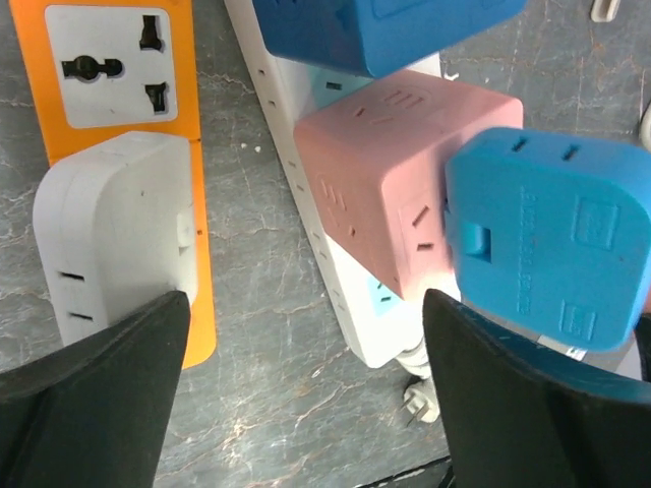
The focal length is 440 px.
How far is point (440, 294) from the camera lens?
0.14 m

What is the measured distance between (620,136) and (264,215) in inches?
12.87

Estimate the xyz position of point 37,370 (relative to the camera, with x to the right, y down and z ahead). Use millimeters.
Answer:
(-55, 24, 81)

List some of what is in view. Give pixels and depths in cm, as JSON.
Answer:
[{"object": "white adapter", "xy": [115, 224], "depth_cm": 10.9}, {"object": "orange strip", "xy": [115, 61], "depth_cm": 13.1}, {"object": "pink adapter", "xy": [370, 193], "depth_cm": 13.8}]

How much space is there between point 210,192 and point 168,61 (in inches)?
2.77

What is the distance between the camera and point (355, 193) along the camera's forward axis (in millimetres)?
148

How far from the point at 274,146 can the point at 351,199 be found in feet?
0.22

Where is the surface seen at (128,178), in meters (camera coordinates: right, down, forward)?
(-0.051, -0.017, 0.112)

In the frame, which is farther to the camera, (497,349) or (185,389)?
(185,389)

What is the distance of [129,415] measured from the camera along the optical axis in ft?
0.32

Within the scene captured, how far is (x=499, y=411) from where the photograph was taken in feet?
0.30

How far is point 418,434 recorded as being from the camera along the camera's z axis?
0.43 m

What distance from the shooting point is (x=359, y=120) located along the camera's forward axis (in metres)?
0.16

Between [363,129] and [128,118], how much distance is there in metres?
0.08

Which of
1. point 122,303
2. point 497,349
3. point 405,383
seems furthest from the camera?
point 405,383

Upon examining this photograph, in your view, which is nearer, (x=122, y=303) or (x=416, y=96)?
(x=122, y=303)

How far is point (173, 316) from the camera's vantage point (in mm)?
129

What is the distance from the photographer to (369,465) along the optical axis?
0.40m
